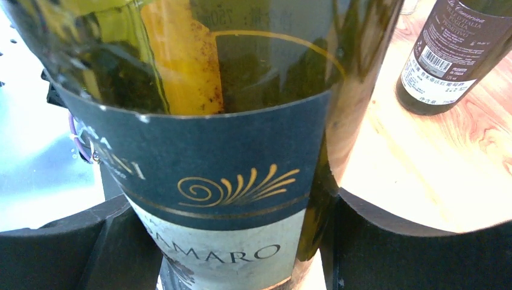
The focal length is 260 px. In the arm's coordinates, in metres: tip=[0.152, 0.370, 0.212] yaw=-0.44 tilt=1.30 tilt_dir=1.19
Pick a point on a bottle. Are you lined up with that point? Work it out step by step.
Bottle: pixel (463, 45)
Spot straight below the gripper: (279, 223)
Offset right in the picture ≈ 0.173 m
Offset up in the picture ≈ 0.120 m
Picture right, in the arm's axes = (cos(yaw), sin(yaw)) = (cos(-0.44), sin(-0.44)) = (0.905, -0.426)
Picture up, in the arm's axes = (-sin(yaw), cos(yaw)) = (0.426, 0.905)
Move = offset right × picture right + offset up × picture up = 0.173 × (0.905, -0.426) + 0.120 × (0.426, 0.905) = (0.208, 0.035) m
Goal = tip + move = (0.152, 0.370) + (0.208, 0.035) = (0.360, 0.405) m
Distance to move = √(0.208² + 0.035²) = 0.211 m
Lined up (within 0.02 m)? 0.211 ≥ 0.02, so no
